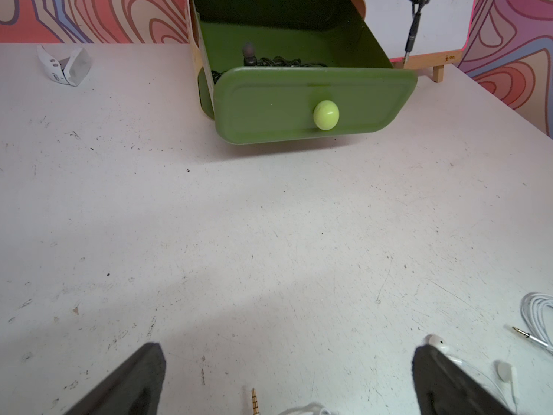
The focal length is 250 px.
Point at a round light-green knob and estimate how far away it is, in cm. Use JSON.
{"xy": [326, 113], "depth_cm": 22.3}
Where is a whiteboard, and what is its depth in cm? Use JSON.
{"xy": [442, 34], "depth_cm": 49.8}
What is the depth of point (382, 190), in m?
0.331
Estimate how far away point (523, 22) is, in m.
0.559
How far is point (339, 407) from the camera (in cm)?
18.9
